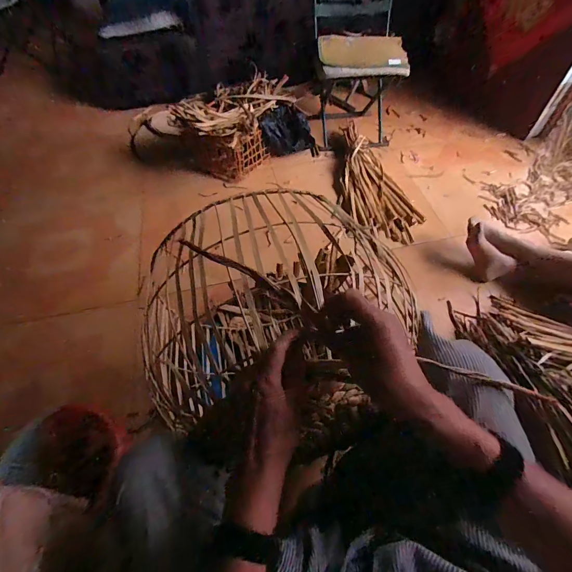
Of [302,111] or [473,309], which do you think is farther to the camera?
[302,111]

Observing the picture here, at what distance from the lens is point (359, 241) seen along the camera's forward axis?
0.513 metres

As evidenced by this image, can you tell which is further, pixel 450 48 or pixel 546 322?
pixel 450 48

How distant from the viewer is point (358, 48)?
4.368 feet

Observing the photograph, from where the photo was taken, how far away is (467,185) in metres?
1.376

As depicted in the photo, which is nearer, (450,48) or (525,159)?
(525,159)

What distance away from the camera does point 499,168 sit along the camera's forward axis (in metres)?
1.438

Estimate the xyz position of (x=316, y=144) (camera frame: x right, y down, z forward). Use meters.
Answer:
(0.142, -0.660, 1.488)

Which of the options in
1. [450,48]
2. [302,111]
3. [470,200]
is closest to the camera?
[470,200]

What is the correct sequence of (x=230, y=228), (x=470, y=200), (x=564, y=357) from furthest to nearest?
(x=470, y=200), (x=564, y=357), (x=230, y=228)

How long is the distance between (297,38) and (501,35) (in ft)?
3.155

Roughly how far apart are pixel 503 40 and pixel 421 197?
3.027ft

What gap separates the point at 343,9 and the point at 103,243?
1.576m

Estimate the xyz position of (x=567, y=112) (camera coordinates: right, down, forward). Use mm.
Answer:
(1236, -762, 1400)

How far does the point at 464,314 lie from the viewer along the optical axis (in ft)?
3.355

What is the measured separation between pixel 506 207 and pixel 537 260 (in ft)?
1.082

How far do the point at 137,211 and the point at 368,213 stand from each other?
922 mm

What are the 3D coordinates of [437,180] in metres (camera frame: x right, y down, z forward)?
(0.664, -0.461, 1.394)

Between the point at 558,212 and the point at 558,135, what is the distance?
17.74 inches

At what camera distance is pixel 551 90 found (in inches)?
56.10

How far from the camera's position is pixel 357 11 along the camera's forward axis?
154.7cm

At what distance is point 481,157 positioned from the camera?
4.866ft

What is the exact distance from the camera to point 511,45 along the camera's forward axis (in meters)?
1.476
